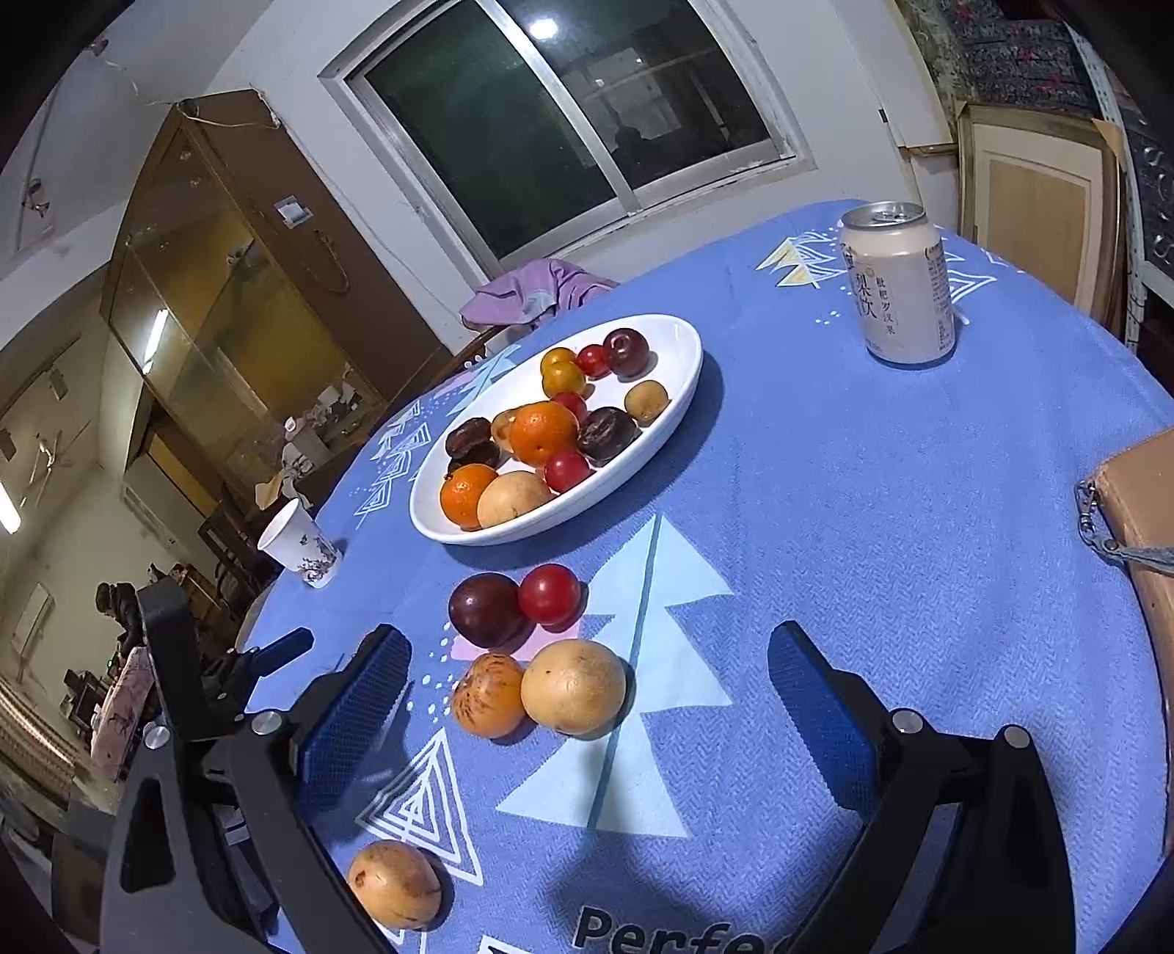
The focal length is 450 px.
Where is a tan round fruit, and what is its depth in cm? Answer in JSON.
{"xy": [577, 684], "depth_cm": 16.4}
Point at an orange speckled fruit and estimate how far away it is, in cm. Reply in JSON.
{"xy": [467, 485], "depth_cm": 29.6}
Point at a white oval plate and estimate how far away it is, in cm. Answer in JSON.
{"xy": [674, 339], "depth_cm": 33.2}
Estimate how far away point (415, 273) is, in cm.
134.1
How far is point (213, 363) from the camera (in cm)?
125.3
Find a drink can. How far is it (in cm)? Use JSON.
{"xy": [894, 256], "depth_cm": 17.0}
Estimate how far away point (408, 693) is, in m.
0.25
